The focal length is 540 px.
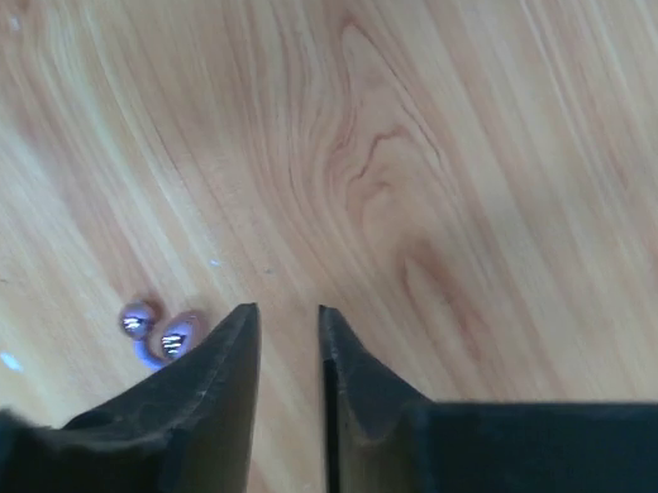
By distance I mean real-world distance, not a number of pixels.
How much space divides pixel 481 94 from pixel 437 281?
2.65 inches

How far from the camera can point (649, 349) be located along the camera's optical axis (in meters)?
0.206

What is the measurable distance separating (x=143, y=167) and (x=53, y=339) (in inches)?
2.80

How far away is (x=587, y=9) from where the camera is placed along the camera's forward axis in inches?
7.48

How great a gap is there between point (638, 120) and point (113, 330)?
0.202m

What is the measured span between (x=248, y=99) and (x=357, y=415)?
0.140 meters

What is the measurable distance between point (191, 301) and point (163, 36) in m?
0.092

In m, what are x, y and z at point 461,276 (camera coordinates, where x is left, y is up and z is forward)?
(-0.048, -0.011, 0.199)

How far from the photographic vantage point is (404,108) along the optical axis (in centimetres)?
19.0

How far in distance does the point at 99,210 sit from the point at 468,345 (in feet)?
0.466

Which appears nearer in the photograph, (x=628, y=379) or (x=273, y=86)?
(x=273, y=86)

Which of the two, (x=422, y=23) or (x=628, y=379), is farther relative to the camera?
(x=628, y=379)

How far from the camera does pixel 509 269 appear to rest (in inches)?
7.85

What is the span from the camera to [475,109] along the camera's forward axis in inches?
7.55

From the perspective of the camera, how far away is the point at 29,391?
194 millimetres

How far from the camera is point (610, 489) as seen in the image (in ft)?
0.101

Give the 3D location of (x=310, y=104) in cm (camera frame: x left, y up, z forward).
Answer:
(0.6, 4.9, 18.8)

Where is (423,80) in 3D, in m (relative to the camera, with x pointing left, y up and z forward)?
(-0.032, 0.057, 0.190)

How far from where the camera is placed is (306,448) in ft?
0.666

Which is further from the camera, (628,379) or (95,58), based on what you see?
(628,379)

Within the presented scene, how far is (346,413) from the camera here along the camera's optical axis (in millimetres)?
74
